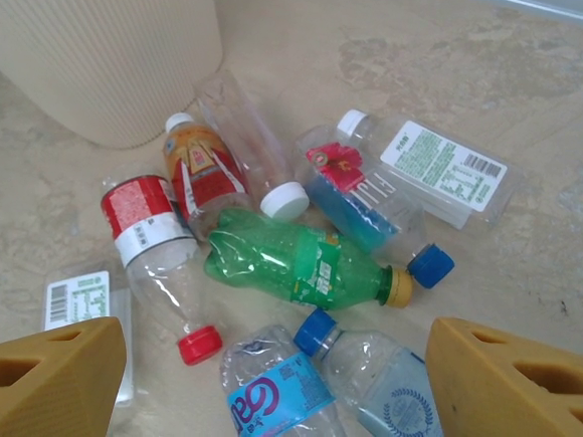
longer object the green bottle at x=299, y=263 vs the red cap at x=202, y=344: the green bottle
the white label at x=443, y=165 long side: 9.1 centimeters
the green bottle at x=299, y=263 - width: 5.7 centimeters
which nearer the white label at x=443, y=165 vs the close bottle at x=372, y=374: the close bottle
